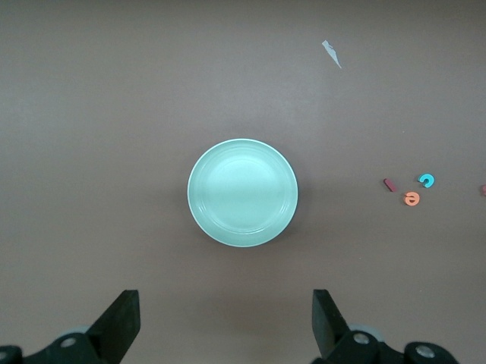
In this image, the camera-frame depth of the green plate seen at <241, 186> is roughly 542 mm.
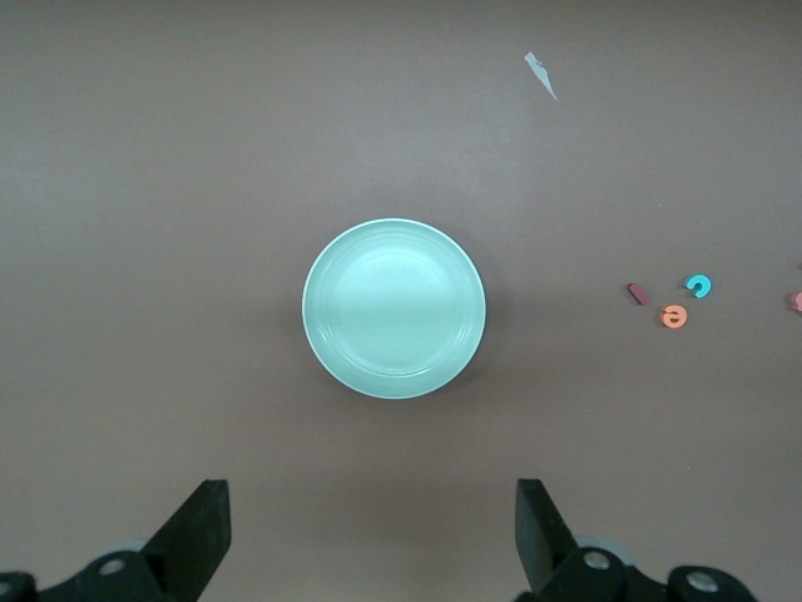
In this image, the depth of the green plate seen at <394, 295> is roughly 538 mm.
